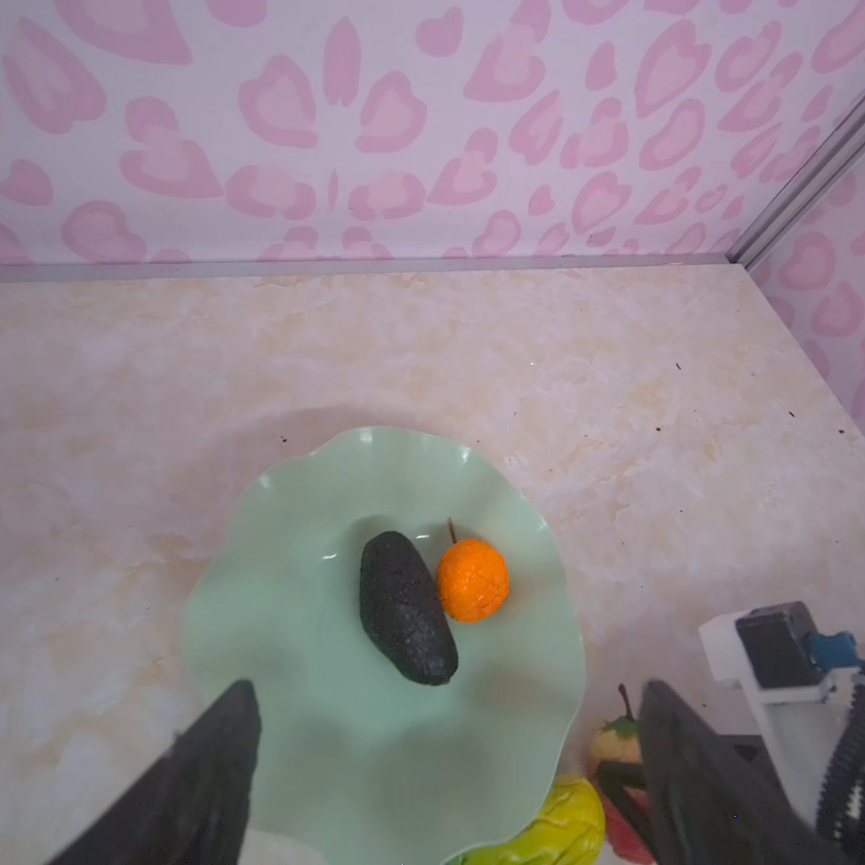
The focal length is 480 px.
**Question:** Using column numbers that increase to the right, is the column of the avocado at (402,608) the smaller number compared with the yellow fruit at (571,827)?
**Answer:** Yes.

**Question:** In a horizontally flipped copy of this photo, is the yellow fruit at (571,827) to the left or right of the avocado at (402,608)?
**Answer:** Left.

